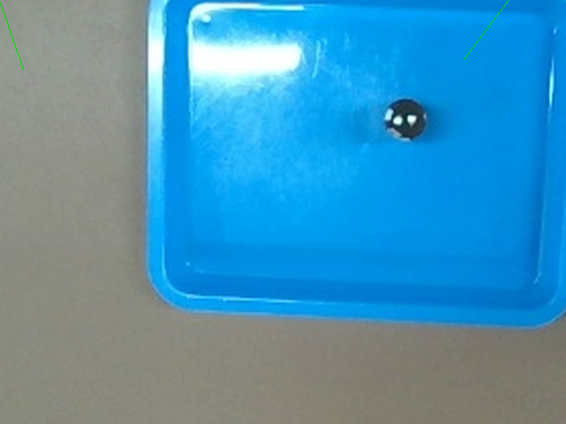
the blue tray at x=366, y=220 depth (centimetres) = 63
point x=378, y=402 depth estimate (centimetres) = 65
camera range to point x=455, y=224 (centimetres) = 62
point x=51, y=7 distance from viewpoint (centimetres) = 64
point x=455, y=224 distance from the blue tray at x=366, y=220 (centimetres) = 7
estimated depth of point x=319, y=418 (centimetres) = 66
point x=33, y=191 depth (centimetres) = 66
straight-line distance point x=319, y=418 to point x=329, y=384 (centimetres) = 3
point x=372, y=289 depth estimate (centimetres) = 63
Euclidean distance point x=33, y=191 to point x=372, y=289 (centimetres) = 29
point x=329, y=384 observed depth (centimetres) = 65
